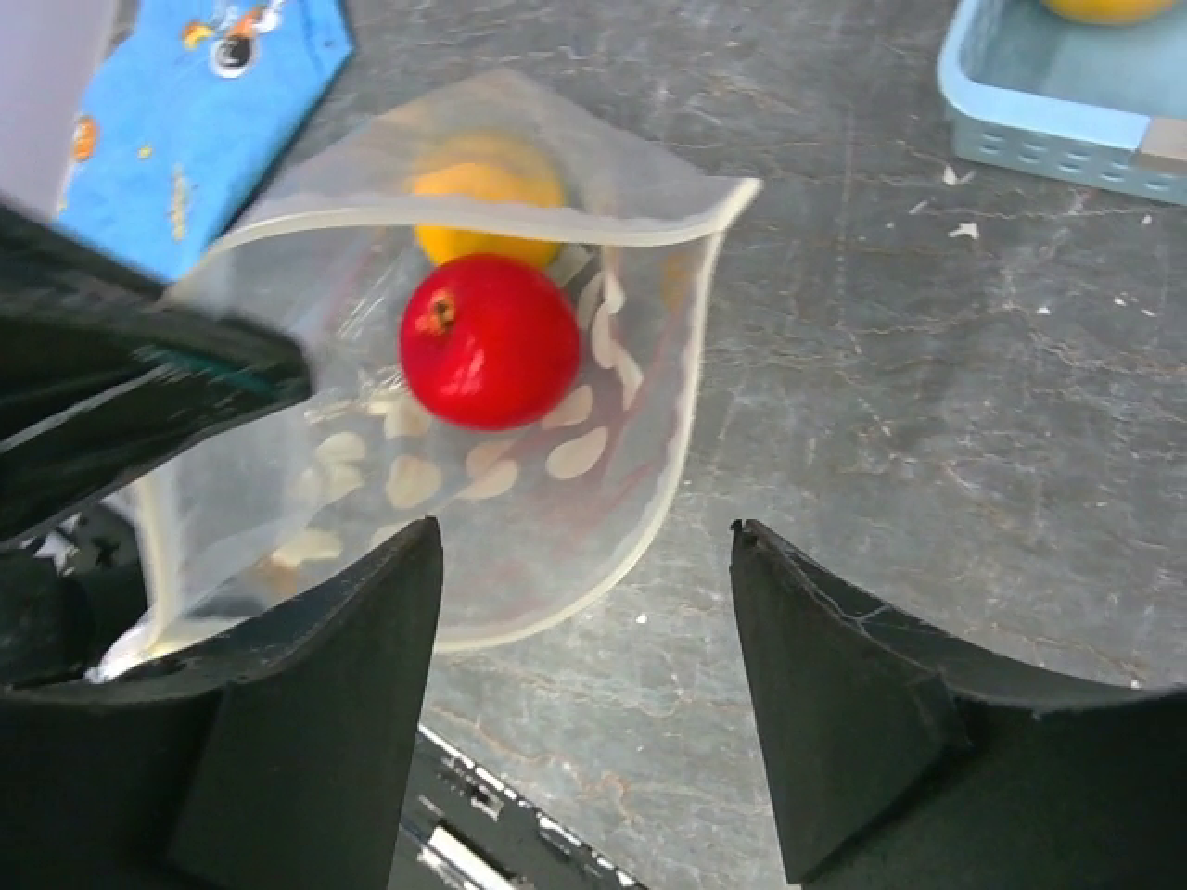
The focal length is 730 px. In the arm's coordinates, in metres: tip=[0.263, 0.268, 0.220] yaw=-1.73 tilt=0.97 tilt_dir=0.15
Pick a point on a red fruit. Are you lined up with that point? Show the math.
Red fruit: pixel (488, 329)
Spot straight below the gripper: (765, 490)
Error right in the picture ≈ -0.097 m
Error up in the picture ≈ 0.068 m
Picture right, in the arm's axes = (cos(yaw), sin(yaw)) = (cos(-1.73), sin(-1.73)) = (-0.159, -0.987)
Picture up, in the arm's axes = (-sin(yaw), cos(yaw)) = (0.987, -0.159)
Move = error right · picture right + error up · picture up = -0.097 · (-0.159, -0.987) + 0.068 · (0.987, -0.159) = (0.083, 0.085) m
Target = tip + move = (0.263, 0.268) + (0.083, 0.085) = (0.346, 0.353) m
Length of the move = √(0.083² + 0.085²) = 0.119 m
Lined up (within 0.02 m)? 0.119 ≥ 0.02, so no
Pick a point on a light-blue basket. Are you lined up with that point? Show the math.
Light-blue basket: pixel (1008, 50)
Spot straight below the gripper: (765, 490)
Error right in the picture ≈ 0.103 m
Error up in the picture ≈ 0.186 m
Picture right, in the arm's axes = (cos(yaw), sin(yaw)) = (cos(-1.73), sin(-1.73)) = (-0.159, -0.987)
Picture up, in the arm's axes = (-sin(yaw), cos(yaw)) = (0.987, -0.159)
Move = error right · picture right + error up · picture up = 0.103 · (-0.159, -0.987) + 0.186 · (0.987, -0.159) = (0.167, -0.131) m
Target = tip + move = (0.263, 0.268) + (0.167, -0.131) = (0.430, 0.137) m
Length of the move = √(0.167² + (-0.131)²) = 0.212 m
Lined up (within 0.02 m)? 0.212 ≥ 0.02, so no
